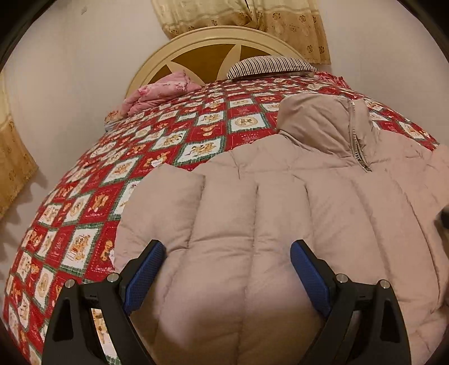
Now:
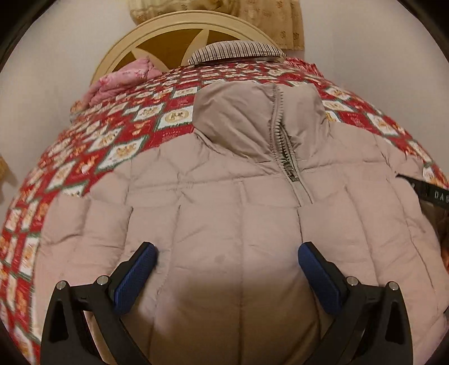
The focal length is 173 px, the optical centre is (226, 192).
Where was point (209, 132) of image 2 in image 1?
[297, 133]
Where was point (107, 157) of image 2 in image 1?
[183, 154]
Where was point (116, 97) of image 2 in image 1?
[160, 107]
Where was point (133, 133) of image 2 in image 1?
[204, 135]
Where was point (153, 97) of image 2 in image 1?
[207, 106]
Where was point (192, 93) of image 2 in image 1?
[249, 103]
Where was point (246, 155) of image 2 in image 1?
[331, 152]
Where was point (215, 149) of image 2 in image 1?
[304, 147]
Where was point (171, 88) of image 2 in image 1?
[221, 99]
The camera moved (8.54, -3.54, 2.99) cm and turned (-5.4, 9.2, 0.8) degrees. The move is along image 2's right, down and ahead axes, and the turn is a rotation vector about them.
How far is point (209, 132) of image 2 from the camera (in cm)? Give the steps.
In image 1: (297, 133)
Lens distortion: too large to triangulate
Estimated depth ≈ 19.5 cm
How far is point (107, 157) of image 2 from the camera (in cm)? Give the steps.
In image 1: (183, 154)
Lens distortion: too large to triangulate
Estimated depth ≈ 25.4 cm
